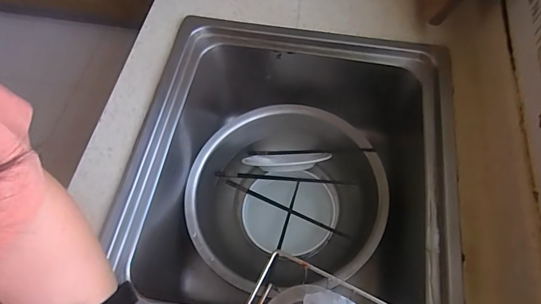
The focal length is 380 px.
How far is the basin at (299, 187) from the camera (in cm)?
65.1
